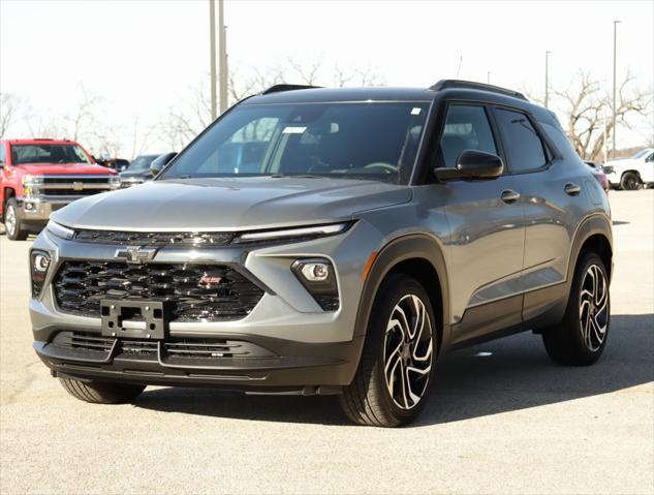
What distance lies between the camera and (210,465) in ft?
18.3

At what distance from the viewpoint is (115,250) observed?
19.7 feet

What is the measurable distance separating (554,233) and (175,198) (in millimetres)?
3007

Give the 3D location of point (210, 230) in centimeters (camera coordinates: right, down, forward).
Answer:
(-56, -8, 585)

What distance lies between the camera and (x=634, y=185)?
50.2 m

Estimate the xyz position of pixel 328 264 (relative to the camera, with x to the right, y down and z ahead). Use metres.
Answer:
(0.00, 0.08, 5.83)

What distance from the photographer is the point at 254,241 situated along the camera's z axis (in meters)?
5.82

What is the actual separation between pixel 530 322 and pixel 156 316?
9.96 feet

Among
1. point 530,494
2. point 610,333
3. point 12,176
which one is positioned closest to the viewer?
point 530,494

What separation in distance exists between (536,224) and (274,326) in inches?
107

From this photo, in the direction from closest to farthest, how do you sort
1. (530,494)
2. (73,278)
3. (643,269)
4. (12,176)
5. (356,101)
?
(530,494), (73,278), (356,101), (643,269), (12,176)

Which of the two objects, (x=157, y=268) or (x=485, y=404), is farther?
(x=485, y=404)

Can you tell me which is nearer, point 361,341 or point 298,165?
point 361,341

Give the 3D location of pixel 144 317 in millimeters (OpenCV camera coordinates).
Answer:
(-894, 343, 5918)

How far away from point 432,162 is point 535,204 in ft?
4.08

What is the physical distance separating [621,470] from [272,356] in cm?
172

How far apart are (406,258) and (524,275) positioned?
1631 millimetres

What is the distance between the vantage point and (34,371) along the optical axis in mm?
8227

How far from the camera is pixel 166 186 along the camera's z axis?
22.4 feet

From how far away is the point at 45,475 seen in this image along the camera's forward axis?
17.9ft

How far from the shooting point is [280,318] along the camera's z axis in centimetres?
580

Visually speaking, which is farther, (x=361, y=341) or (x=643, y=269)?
(x=643, y=269)

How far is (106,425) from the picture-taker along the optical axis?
6.51 m
